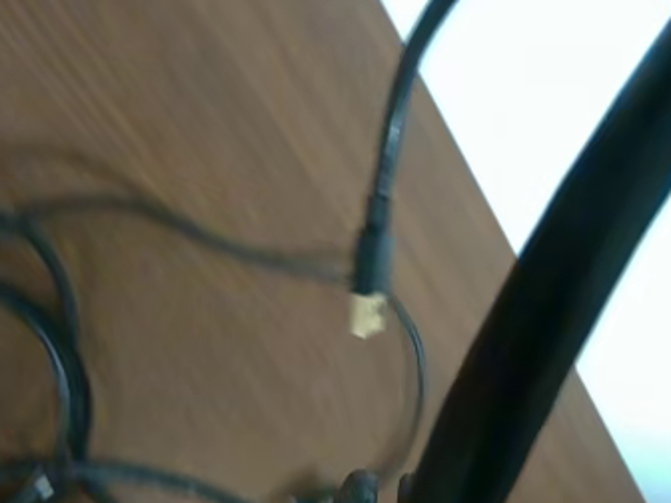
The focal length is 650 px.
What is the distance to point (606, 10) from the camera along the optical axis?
1.332 feet

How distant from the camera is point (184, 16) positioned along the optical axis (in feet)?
1.276

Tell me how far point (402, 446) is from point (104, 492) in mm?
224

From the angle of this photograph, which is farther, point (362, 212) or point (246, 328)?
point (362, 212)

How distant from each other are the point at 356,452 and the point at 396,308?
0.110 meters

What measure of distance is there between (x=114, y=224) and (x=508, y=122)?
308mm

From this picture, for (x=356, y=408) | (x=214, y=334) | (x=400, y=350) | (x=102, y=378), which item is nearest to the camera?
(x=102, y=378)

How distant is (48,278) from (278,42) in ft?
0.681

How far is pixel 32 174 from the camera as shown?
330 millimetres

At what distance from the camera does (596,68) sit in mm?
435

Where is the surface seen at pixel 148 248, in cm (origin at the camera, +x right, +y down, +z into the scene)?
(-10.0, -0.1, 36.6)

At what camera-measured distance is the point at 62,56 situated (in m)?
0.343

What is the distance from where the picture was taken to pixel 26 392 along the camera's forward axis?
12.60 inches

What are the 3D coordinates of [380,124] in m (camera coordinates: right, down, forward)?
(0.035, -0.095, 0.490)

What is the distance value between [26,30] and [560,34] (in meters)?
0.321

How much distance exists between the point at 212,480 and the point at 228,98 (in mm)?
227

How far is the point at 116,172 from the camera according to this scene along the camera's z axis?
35.7 centimetres

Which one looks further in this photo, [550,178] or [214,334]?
[550,178]

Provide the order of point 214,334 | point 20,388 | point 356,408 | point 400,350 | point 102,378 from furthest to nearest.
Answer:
1. point 400,350
2. point 356,408
3. point 214,334
4. point 102,378
5. point 20,388

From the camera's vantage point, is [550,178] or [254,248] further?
[550,178]

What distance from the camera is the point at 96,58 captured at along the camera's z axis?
35.4 cm

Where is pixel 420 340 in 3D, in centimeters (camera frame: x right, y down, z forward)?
(6.8, 7.0, 50.5)

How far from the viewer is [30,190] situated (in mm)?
328
